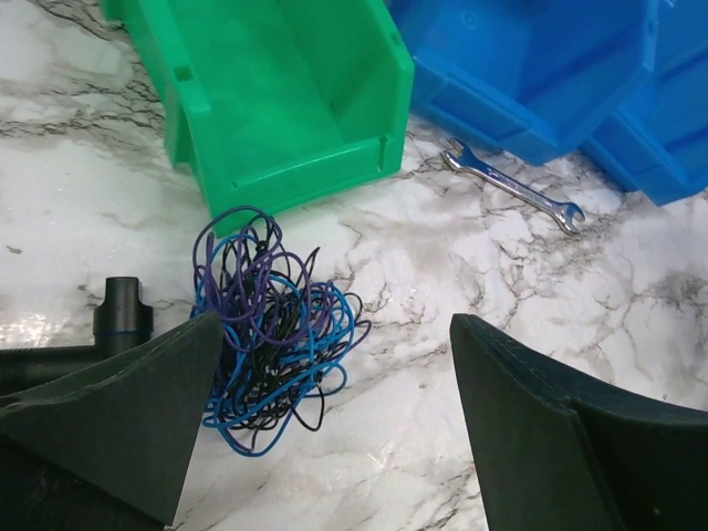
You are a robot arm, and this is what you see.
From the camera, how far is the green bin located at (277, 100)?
275 mm or so.
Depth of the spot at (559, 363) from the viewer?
About 98 mm.
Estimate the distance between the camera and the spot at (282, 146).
Somewhere near 270 mm.
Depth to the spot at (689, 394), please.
Depth: 398 mm.
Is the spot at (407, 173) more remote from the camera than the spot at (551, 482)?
Yes.
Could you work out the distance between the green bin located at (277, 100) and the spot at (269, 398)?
It comes to 188 mm.
